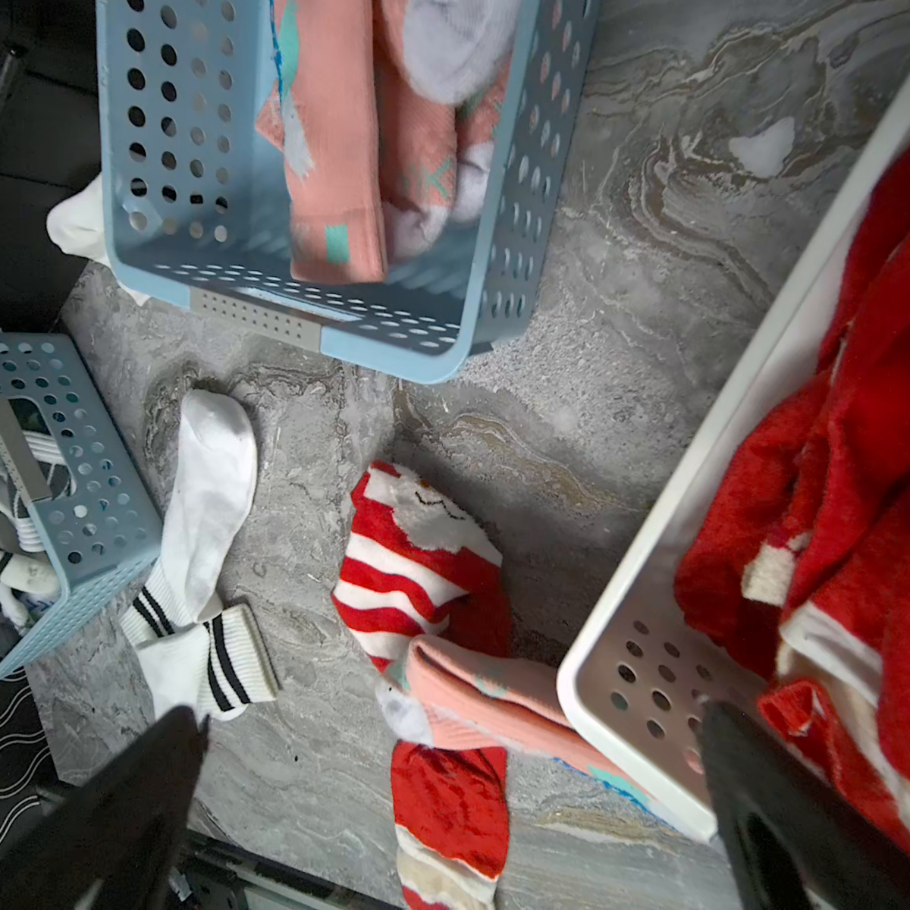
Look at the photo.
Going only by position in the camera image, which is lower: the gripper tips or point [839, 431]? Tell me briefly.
In the camera image, the gripper tips appear lower than point [839, 431].
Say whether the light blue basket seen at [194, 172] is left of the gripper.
Yep.
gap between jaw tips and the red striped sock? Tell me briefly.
Approximately 0.162 m.
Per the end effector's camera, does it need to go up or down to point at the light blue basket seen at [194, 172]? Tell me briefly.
Needs to go up.
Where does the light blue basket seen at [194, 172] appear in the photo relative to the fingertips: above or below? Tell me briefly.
In the photo, the light blue basket seen at [194, 172] is above the fingertips.
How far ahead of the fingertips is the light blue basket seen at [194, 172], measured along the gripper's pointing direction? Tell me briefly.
The light blue basket seen at [194, 172] is 0.252 m ahead.
